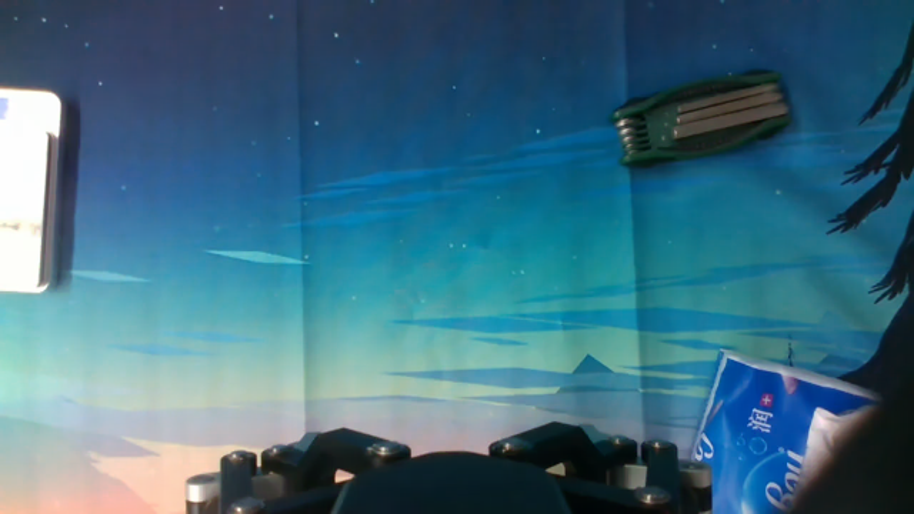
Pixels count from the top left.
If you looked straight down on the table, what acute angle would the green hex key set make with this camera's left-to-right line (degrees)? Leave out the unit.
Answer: 12
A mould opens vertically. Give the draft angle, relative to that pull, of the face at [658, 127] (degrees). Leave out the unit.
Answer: 83
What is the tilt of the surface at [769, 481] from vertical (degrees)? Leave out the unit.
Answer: 80
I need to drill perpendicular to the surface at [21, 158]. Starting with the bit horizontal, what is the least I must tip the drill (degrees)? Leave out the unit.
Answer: 88
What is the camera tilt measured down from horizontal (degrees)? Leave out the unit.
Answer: 90
